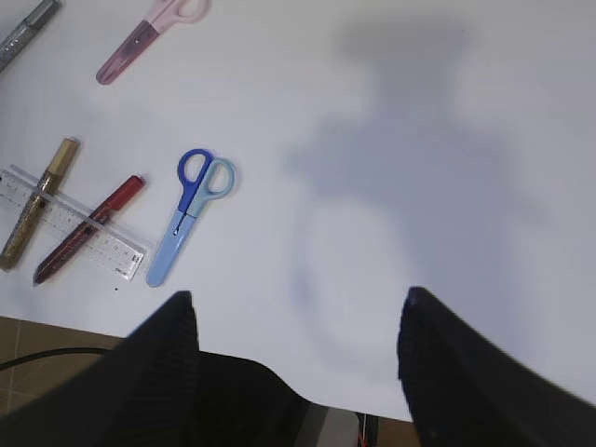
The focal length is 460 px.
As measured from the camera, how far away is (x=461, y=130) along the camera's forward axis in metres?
0.35

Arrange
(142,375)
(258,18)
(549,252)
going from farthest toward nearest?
(258,18), (549,252), (142,375)

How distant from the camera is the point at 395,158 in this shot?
14.26 inches

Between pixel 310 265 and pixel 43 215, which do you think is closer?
pixel 310 265

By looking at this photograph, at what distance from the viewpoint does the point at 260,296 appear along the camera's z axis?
1.227 ft

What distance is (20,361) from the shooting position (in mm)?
421

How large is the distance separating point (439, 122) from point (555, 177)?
93 millimetres

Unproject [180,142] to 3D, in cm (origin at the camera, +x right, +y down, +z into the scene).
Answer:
(-10.3, -5.6, 39.7)

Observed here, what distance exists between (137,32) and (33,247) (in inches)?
8.40

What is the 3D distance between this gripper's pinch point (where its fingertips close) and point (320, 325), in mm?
253

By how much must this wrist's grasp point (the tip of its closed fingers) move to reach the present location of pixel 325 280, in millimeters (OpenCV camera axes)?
(22, 34, 244)

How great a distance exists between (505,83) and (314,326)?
239mm

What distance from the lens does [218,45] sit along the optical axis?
0.40m

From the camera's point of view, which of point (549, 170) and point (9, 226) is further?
point (9, 226)

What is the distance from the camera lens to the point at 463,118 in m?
0.35

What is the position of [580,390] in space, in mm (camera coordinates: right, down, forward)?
(200, 131, 327)

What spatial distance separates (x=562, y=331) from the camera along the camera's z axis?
13.08 inches

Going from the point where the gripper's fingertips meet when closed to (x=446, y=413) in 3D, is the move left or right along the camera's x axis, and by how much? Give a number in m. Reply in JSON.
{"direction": "right", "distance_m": 0.029}

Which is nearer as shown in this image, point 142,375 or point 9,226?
point 142,375

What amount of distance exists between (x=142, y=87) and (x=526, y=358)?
1.249ft

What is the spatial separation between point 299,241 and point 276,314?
6.2 cm

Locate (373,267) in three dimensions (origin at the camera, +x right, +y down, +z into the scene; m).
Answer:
(0.058, 0.048, 0.359)

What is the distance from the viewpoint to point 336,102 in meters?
0.37

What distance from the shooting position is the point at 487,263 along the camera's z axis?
1.130 ft

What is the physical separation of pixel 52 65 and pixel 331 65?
0.26 m

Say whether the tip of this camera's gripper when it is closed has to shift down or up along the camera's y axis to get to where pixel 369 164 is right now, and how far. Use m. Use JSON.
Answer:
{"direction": "up", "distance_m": 0.059}

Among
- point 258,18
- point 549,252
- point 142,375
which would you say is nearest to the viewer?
point 142,375
